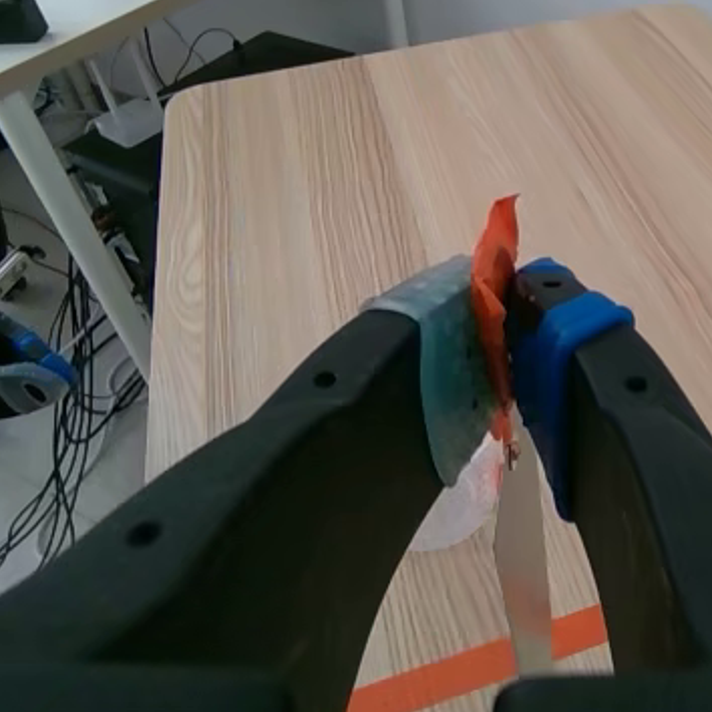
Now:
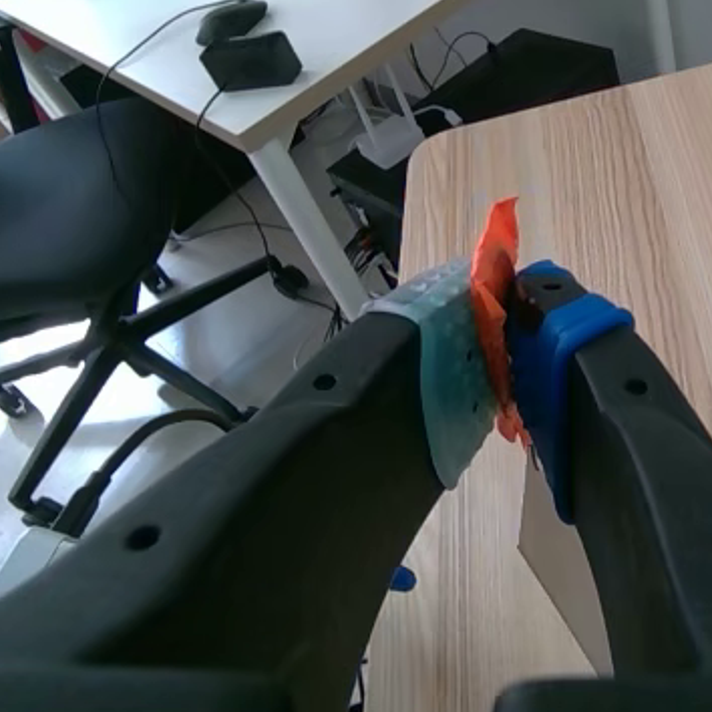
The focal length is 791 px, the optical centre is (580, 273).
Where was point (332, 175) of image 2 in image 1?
[69, 153]
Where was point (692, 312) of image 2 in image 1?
[412, 208]
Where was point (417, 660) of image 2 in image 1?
[188, 444]
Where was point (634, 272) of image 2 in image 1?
[366, 184]
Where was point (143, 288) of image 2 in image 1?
out of view
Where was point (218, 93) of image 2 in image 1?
out of view
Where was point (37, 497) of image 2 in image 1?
out of view
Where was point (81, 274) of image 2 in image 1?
out of view
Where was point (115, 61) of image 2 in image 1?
out of view
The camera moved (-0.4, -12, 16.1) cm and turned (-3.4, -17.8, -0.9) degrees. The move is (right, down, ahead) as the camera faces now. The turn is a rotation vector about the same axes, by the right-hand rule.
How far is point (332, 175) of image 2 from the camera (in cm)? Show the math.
Same point in image 1: (69, 153)
Lens distortion: too large to triangulate
Estimated depth: about 118.8 cm
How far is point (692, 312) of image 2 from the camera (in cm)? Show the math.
Same point in image 1: (412, 208)
Lens distortion: small
Without the rotation = (412, 208) rotated by (3.4, 17.8, 0.9) degrees = (662, 161)
Disparity in y = 161 - 312 = -151 px
Pixels from centre = 161 - 273 = -112 px
Depth = (focal length * move down - pixels from centre * move ahead) / disparity = (791 * (-12) - (-112) * 16.1) / (-151) = (-9492 - (-1803.2)) / (-151) = -7688.8 / (-151) = 50.9 cm
